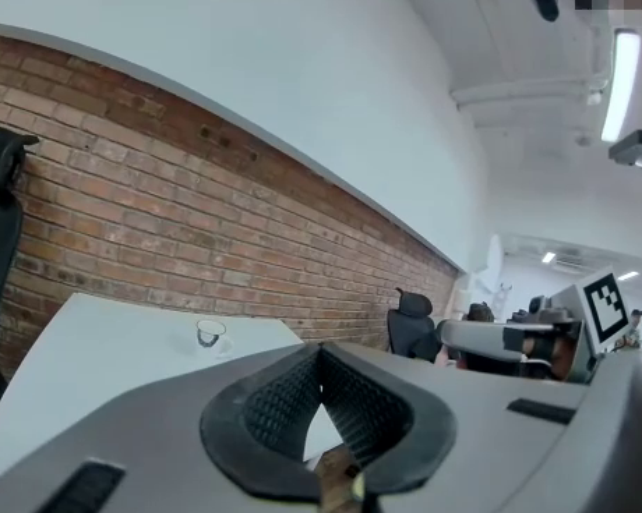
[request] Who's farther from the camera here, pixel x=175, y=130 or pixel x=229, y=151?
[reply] Pixel x=229, y=151.
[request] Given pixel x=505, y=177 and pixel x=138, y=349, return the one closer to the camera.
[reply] Pixel x=138, y=349.
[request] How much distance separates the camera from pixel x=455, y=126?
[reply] 60.1 in.
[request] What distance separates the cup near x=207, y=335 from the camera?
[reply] 18.1 in.
